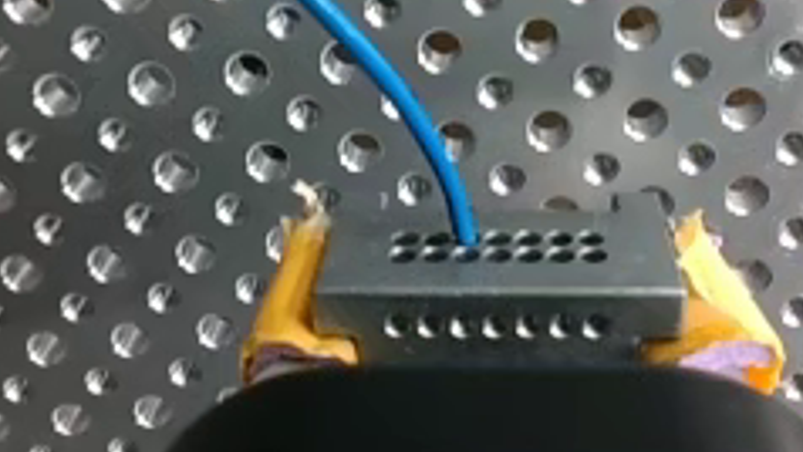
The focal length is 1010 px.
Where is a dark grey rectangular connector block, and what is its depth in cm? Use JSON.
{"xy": [565, 291], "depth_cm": 11.3}
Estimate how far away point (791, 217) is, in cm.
21.9
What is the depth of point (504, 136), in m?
0.213
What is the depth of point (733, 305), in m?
0.118
